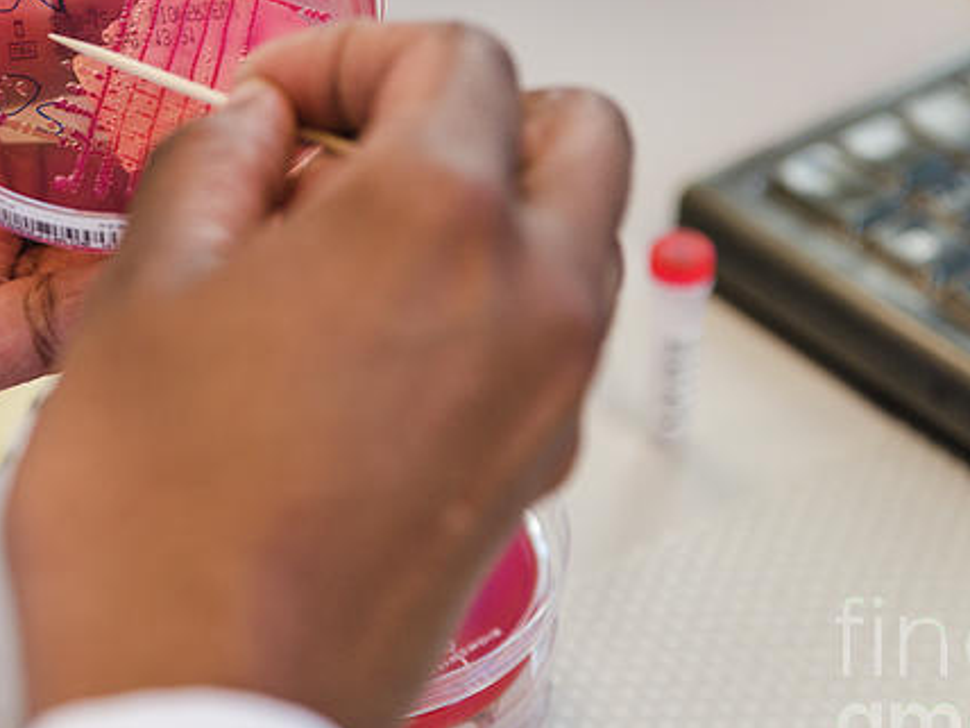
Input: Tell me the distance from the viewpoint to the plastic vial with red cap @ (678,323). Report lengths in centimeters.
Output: 63.9 cm.
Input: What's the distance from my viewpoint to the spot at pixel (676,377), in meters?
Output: 0.648 m.
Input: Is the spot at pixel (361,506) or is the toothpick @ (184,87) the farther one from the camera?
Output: The toothpick @ (184,87).
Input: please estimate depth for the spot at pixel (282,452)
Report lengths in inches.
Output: 19.0 in.
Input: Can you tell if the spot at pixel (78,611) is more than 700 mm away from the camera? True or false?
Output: False.
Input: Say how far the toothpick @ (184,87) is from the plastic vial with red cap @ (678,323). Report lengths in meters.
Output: 0.133 m.
